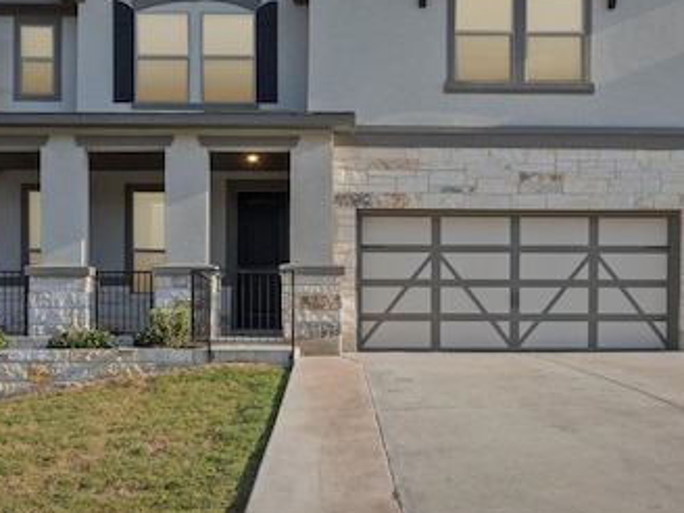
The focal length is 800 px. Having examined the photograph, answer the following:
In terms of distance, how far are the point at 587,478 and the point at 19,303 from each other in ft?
36.2

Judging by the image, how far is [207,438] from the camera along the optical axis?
7911 millimetres

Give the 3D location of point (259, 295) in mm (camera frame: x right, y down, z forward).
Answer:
(-1579, 718, 15497)

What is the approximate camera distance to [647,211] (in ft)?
46.3

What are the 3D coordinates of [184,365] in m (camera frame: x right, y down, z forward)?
(-2.22, 1.52, 11.49)

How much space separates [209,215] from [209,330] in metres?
3.35

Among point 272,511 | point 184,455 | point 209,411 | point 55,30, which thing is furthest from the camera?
point 55,30

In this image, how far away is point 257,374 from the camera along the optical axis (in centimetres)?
1086

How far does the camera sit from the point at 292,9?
15.2m

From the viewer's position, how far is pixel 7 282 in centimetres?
1449

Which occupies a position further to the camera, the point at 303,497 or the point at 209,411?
the point at 209,411

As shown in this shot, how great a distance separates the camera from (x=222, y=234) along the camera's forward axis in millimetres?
15978

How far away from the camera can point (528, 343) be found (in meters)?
14.3

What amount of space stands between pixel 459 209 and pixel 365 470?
7.91 meters

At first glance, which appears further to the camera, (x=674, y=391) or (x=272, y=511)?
(x=674, y=391)

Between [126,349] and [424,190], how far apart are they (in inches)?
220

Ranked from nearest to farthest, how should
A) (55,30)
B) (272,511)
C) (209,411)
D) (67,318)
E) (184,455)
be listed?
(272,511)
(184,455)
(209,411)
(67,318)
(55,30)

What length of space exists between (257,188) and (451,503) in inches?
432

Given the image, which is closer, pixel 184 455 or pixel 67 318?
pixel 184 455

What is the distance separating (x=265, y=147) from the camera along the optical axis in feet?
43.4

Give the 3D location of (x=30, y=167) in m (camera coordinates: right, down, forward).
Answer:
(-6.16, -1.76, 15.74)

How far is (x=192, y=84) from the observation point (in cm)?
1511

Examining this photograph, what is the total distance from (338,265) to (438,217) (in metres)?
2.16
